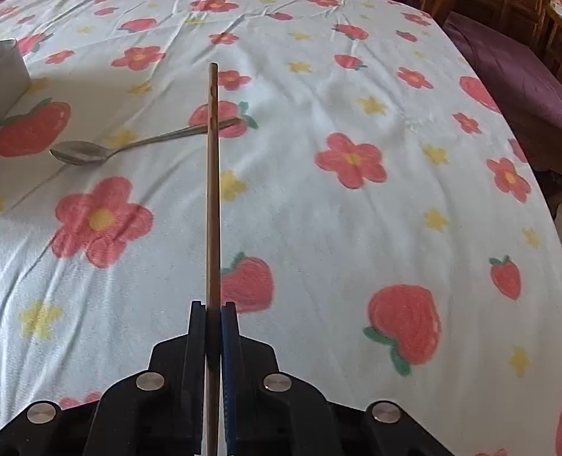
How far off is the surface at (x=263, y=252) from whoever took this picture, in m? 0.202
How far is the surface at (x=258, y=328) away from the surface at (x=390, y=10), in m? 0.582
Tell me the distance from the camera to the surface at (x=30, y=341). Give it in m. 0.146
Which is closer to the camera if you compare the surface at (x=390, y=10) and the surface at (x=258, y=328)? surface at (x=258, y=328)
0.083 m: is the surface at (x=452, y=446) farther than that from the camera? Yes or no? yes
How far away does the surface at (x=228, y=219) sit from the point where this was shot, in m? 0.211
